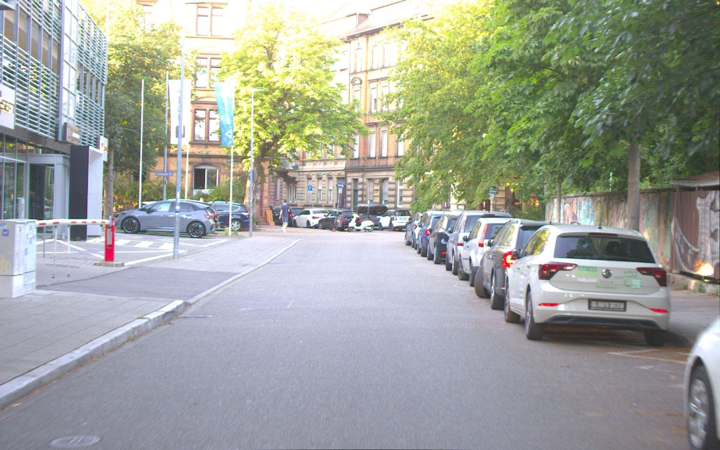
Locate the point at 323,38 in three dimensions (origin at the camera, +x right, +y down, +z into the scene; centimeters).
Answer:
(-201, -1052, 7490)

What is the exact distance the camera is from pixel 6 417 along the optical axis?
9.20 metres

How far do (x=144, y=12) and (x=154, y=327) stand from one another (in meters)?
60.1

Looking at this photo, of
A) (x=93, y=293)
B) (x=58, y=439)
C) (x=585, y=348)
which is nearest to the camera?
(x=58, y=439)

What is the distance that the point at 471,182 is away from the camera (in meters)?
50.2

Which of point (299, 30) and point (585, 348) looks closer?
point (585, 348)

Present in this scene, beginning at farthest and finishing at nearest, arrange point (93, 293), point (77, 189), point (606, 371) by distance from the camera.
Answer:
point (77, 189) > point (93, 293) > point (606, 371)

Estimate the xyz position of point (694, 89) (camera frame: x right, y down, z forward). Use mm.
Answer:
(4003, -1552, 15265)

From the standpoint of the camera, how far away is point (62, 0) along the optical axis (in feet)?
134

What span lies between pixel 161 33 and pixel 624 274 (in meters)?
62.5

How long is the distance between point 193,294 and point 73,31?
23054mm

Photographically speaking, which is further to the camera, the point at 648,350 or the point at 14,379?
the point at 648,350

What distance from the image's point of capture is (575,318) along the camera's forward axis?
15.3 meters

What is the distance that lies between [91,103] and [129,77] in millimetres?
11057

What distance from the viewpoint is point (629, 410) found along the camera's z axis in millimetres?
10002

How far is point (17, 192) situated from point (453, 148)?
1763 cm

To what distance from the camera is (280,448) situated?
26.0ft

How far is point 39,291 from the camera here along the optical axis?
19012 millimetres

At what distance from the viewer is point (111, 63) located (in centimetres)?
5535

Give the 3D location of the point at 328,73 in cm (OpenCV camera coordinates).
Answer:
(-164, -832, 7323)

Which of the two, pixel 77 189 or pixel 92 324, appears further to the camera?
pixel 77 189

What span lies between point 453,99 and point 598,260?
33180 mm

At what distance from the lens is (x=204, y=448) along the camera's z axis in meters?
7.92
